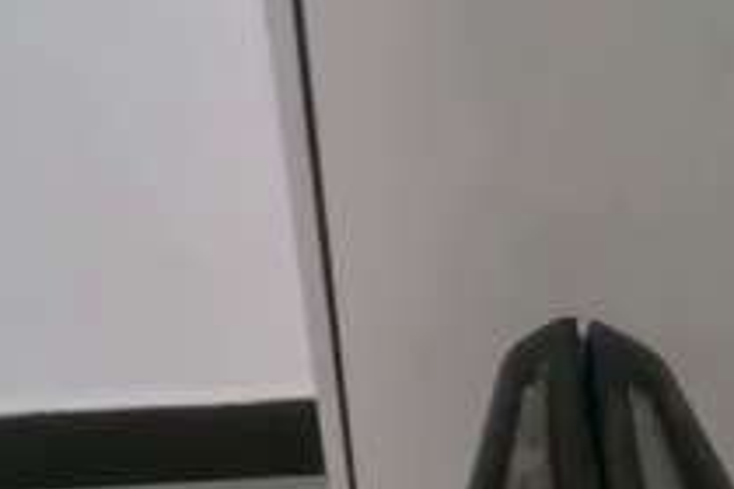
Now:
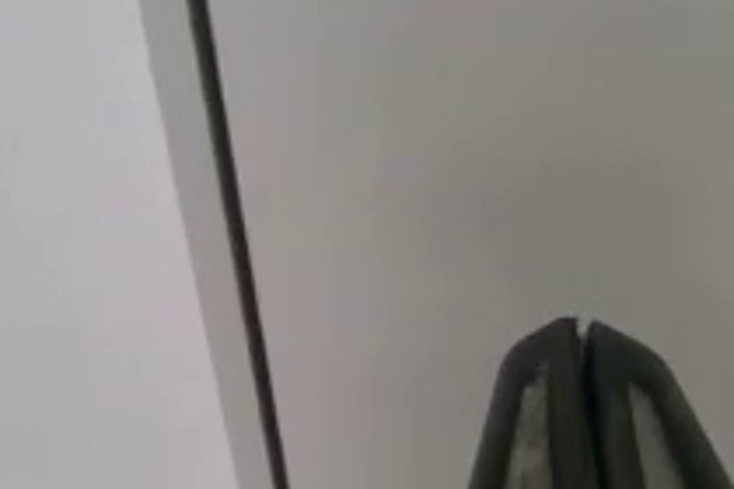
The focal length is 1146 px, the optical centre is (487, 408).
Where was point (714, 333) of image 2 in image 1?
[641, 54]
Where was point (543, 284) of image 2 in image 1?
[524, 4]
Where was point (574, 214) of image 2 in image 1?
out of view
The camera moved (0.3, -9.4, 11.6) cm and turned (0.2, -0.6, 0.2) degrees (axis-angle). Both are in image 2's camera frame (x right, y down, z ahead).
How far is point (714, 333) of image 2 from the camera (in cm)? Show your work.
In image 1: (641, 54)
Lens distortion: small
Corrected for the turn = (641, 54) rotated by (-0.2, 0.6, -0.2) degrees = (652, 57)
Parallax in y = 57 - 333 = -276 px
Pixels from centre = 57 - 408 = -351 px
Depth = (focal length × move down - pixels from centre × move ahead) / parallax = (1146 × (-9.4) - (-351) × 11.6) / (-276) = (-10772.4 - (-4071.6)) / (-276) = -6700.8 / (-276) = 24.3 cm
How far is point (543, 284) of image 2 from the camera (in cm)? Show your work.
In image 1: (524, 4)
Lens distortion: small
Corrected for the turn = (524, 4) rotated by (-0.2, 0.6, -0.2) degrees = (535, 8)
Parallax in y = 8 - 284 = -276 px
Pixels from centre = 8 - 408 = -400 px
Depth = (focal length × move down - pixels from centre × move ahead) / parallax = (1146 × (-9.4) - (-400) × 11.6) / (-276) = (-10772.4 - (-4640)) / (-276) = -6132.4 / (-276) = 22.2 cm
